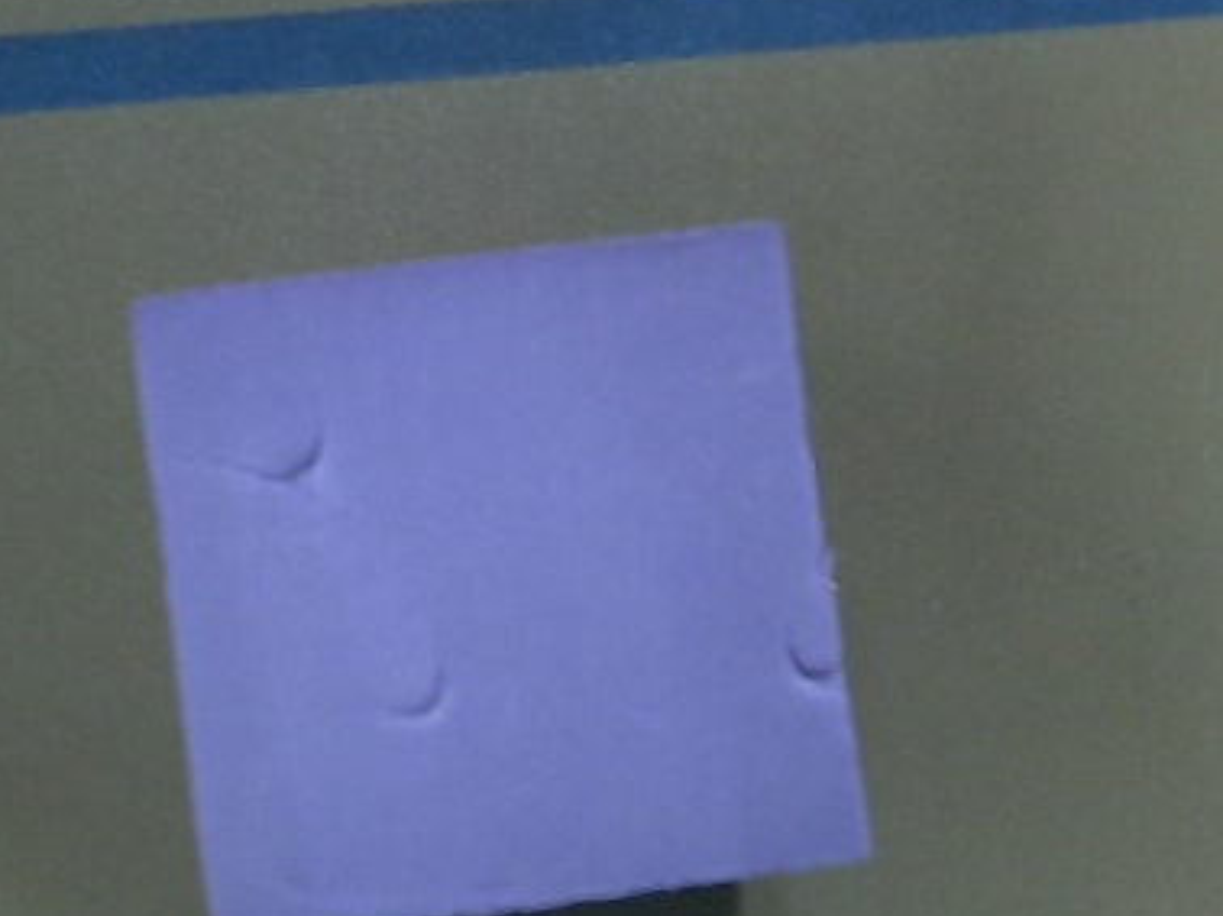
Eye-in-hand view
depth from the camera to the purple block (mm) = 137
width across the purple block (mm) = 60
